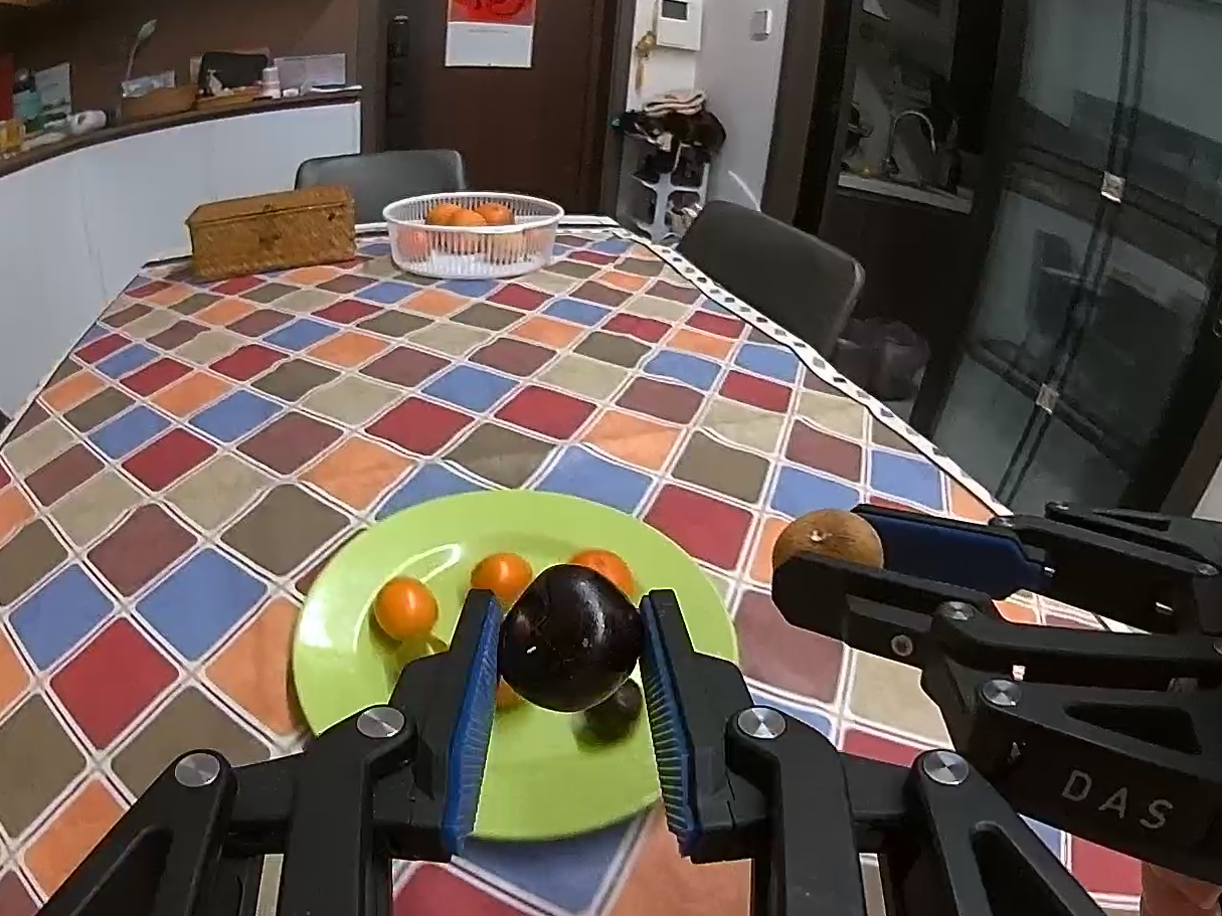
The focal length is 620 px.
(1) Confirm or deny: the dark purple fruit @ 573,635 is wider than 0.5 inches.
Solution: Yes.
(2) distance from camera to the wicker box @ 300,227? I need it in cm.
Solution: Approximately 79.0 centimetres.
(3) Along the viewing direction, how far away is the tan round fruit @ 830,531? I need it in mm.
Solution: Approximately 143 millimetres.
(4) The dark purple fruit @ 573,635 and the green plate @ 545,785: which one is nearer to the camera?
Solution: The dark purple fruit.
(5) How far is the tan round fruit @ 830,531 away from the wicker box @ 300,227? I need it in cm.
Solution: Approximately 85.9 centimetres.
